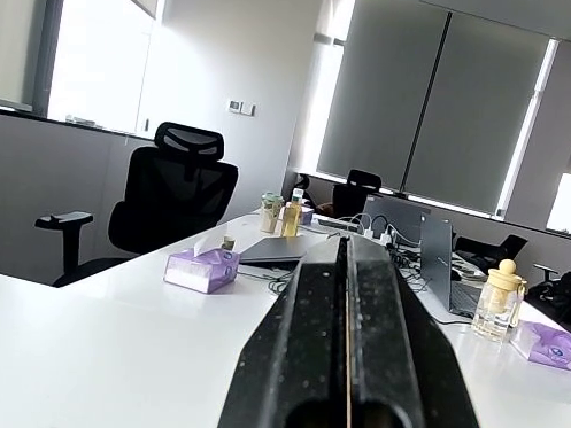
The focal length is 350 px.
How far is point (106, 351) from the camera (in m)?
0.440
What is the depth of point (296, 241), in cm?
109.9
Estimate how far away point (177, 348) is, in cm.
48.2
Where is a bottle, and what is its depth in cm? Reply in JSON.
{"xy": [502, 293], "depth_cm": 78.7}
